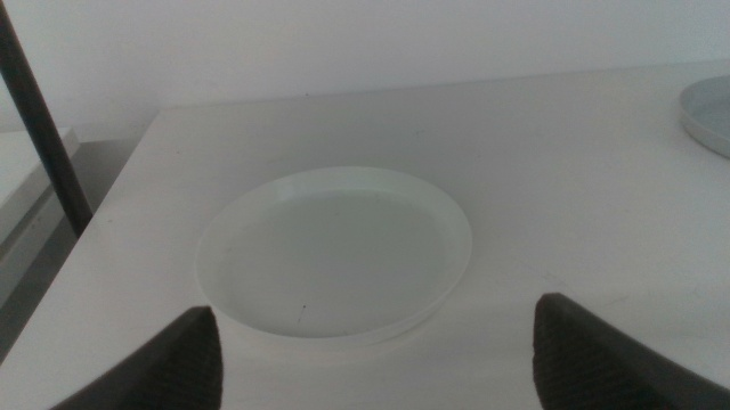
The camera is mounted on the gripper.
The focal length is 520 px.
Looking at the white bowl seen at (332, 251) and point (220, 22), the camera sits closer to the white bowl seen at (332, 251).
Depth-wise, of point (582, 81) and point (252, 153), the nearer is point (252, 153).
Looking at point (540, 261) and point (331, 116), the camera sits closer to point (540, 261).
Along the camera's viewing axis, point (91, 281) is 14.3 in out.
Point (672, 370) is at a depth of 3.2 in.
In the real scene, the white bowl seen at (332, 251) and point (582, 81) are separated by 16.1 in, point to point.
